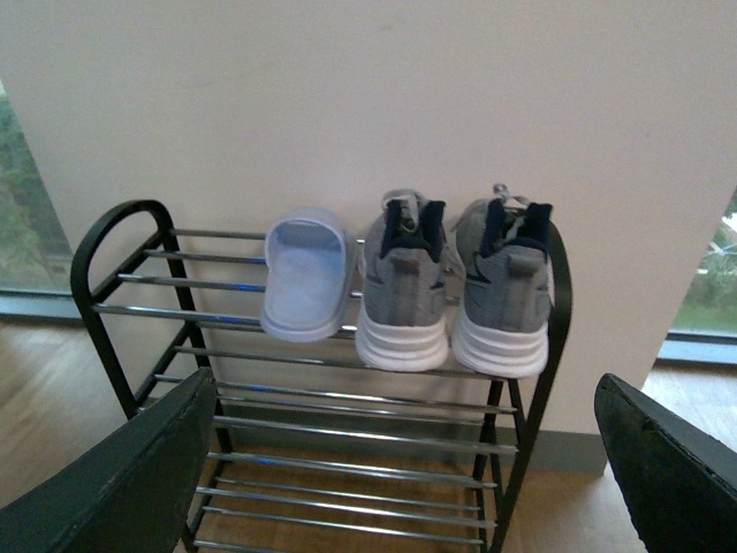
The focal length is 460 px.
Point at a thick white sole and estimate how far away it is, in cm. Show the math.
Pixel: (389, 348)
Edges: (356, 335), (447, 346)
Size in pixels = sqrt((447 - 356)**2 + (346 - 335)**2) = 92 px
True size ~ 7.9 cm
Depth = focal length * true size / size in pixels = 460 * 7.9 / 92 = 39.5 cm
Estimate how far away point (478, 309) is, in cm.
36.6
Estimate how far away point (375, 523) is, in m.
0.78
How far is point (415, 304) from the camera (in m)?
0.37
